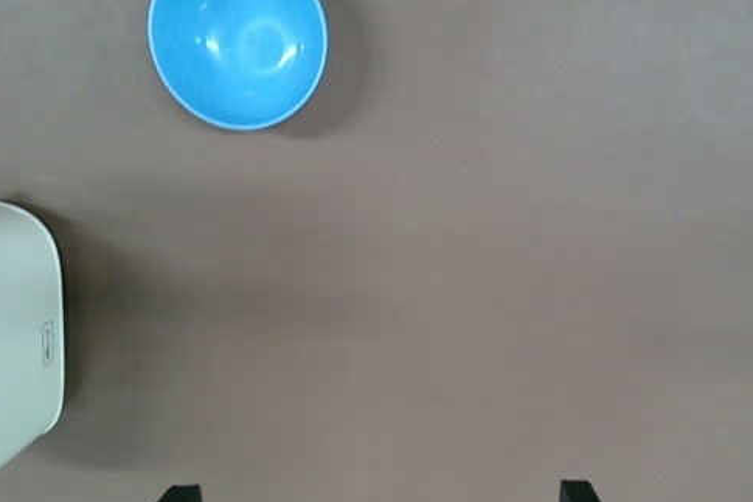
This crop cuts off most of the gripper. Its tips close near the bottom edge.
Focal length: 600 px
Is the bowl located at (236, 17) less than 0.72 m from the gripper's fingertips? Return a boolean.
True

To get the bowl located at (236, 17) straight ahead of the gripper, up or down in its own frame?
Up

